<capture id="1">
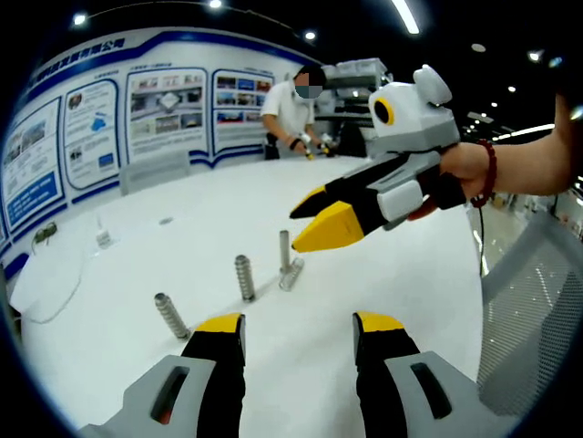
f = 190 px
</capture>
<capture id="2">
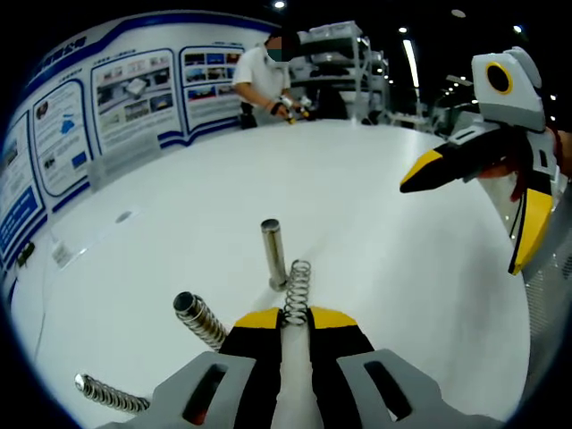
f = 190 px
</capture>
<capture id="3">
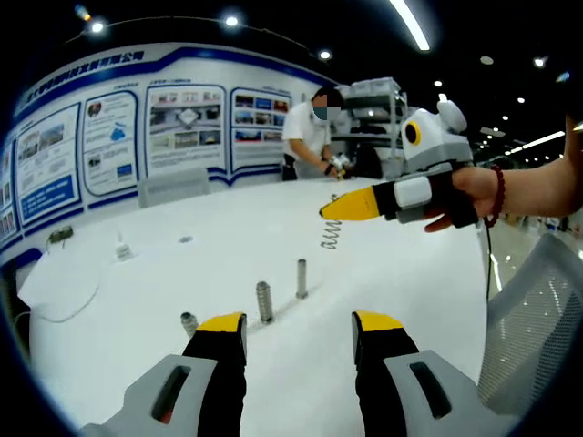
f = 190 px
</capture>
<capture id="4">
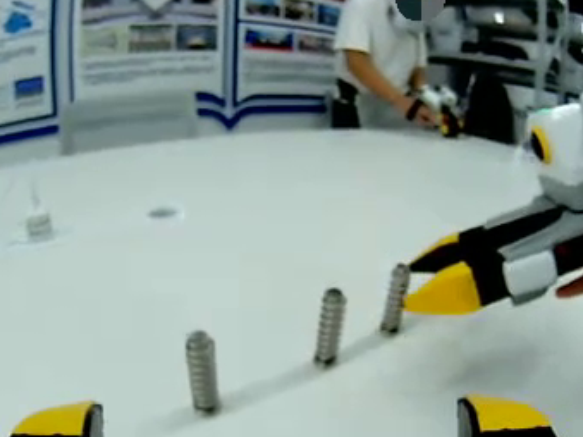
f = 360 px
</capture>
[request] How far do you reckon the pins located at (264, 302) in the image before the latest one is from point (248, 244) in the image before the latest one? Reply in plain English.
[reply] Approximately 23.1 centimetres.
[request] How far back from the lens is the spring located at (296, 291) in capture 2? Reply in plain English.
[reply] The camera is 13.4 centimetres from the spring located at (296, 291) in capture 2.
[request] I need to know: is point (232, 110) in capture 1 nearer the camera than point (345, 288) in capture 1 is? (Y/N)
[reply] N
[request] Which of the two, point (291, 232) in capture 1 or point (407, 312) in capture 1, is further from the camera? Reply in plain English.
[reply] Point (291, 232) in capture 1 is farther.
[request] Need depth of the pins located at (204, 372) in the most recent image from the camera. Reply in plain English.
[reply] I'd say 17.7 centimetres.
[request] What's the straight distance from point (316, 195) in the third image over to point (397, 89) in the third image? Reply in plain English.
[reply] I'd say 221.0 centimetres.
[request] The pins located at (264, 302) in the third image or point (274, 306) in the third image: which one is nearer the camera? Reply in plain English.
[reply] The pins located at (264, 302) in the third image, I think.
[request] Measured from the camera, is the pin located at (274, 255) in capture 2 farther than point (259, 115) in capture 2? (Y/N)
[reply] N
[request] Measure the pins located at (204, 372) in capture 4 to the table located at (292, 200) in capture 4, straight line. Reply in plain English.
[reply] Straight line: 39.7 centimetres.
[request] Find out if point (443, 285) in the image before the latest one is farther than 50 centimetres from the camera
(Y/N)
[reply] N
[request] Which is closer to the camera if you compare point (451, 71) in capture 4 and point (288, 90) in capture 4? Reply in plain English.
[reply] Point (288, 90) in capture 4.
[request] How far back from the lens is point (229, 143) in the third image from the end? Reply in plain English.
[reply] Its depth is about 70.5 centimetres.
